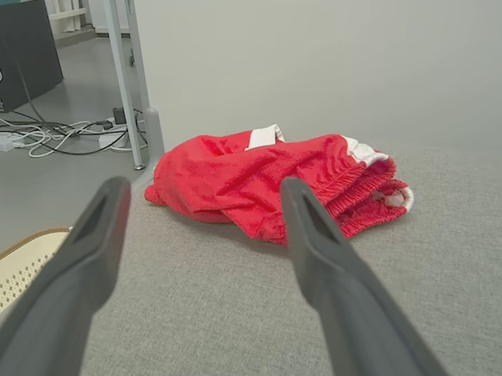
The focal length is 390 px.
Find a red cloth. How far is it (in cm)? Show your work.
Pixel: (218, 176)
Edge pixels: (157, 166), (411, 205)
Span in the image = √((411 - 157)² + (205 - 166)²) = 257 px
True span ≈ 23.1 cm
Distance from the camera = focal length · true span / span in the image = 390 · 23.1 / 257 = 35.1 cm
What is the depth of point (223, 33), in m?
0.829
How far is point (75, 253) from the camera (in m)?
0.077
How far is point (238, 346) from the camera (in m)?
0.238
